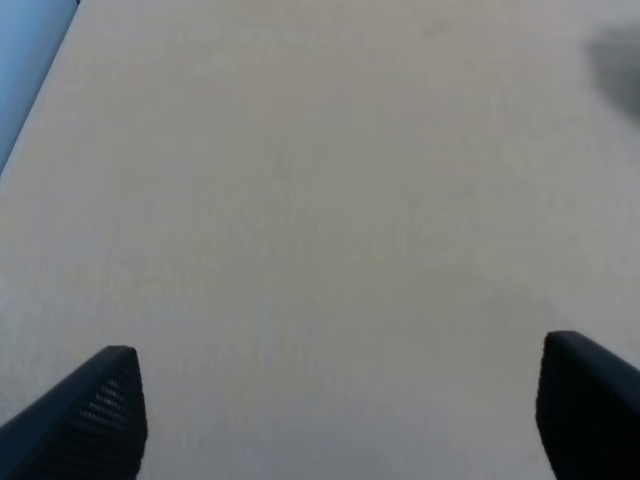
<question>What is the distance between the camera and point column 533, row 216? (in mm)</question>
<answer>436 mm</answer>
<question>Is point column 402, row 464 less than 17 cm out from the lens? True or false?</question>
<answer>False</answer>
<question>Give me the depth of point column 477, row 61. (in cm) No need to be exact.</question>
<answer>53 cm</answer>
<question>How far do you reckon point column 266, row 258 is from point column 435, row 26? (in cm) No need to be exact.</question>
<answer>28 cm</answer>
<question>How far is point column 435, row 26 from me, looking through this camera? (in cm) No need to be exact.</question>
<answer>55 cm</answer>
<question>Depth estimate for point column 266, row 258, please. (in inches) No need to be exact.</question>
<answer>16 in</answer>
